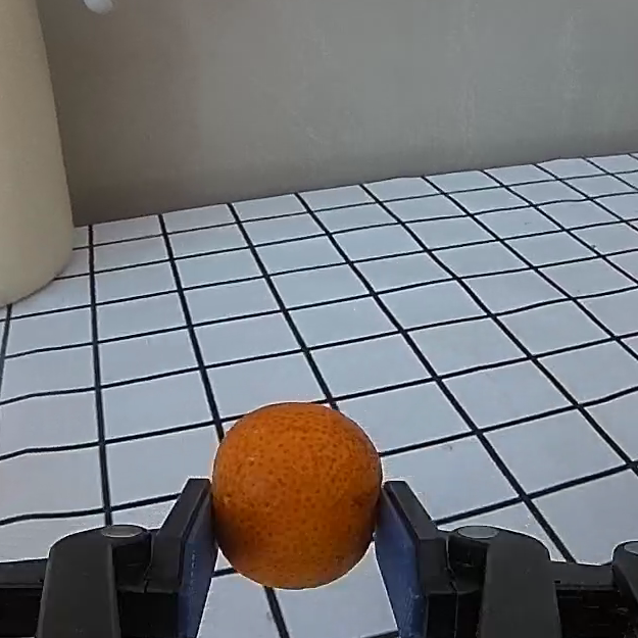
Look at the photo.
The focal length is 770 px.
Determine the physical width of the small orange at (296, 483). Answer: Probably around 3.1 centimeters.
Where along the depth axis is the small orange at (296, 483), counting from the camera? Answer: 13.6 centimeters from the camera.
